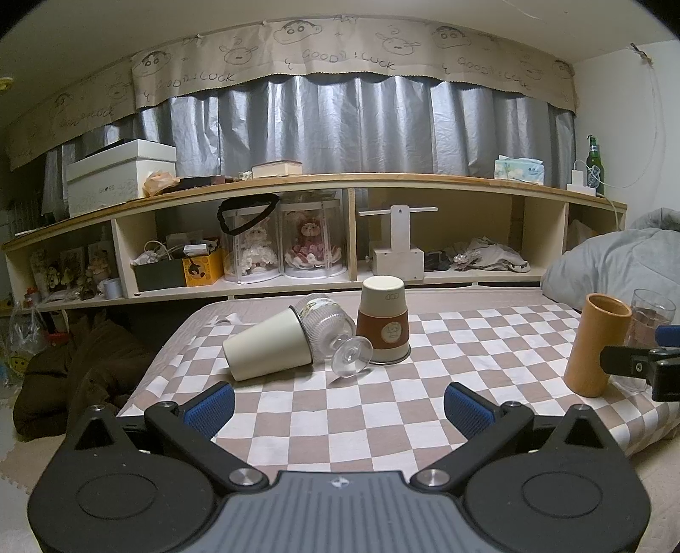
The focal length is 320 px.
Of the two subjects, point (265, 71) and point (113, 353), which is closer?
point (113, 353)

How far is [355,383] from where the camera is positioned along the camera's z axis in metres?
0.390

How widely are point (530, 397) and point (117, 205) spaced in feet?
3.402

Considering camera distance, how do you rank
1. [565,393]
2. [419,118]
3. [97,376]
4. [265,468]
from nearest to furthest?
[265,468]
[565,393]
[97,376]
[419,118]

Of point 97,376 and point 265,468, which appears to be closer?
point 265,468

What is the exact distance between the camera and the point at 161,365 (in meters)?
0.536

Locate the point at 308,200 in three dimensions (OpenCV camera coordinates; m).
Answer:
(-0.084, -0.304, 0.840)

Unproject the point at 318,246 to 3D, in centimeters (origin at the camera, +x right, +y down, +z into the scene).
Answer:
(-6.0, -18.0, 88.6)

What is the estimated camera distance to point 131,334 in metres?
0.813

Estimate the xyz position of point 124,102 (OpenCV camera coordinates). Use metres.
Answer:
(-0.839, -0.813, 0.824)

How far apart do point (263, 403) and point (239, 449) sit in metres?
0.075

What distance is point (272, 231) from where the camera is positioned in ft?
2.965

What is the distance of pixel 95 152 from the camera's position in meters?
0.682

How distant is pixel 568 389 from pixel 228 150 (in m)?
1.203

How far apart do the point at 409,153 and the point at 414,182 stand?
1.102ft

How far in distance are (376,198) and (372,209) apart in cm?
4.5

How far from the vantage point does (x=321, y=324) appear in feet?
1.400

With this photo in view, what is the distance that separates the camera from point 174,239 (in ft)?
2.980

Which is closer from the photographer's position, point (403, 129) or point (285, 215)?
point (285, 215)

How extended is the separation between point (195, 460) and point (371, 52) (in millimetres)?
1218

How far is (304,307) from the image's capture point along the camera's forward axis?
1.481ft

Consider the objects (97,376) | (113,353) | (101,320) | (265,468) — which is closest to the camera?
(265,468)

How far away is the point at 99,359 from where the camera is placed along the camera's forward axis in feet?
2.032
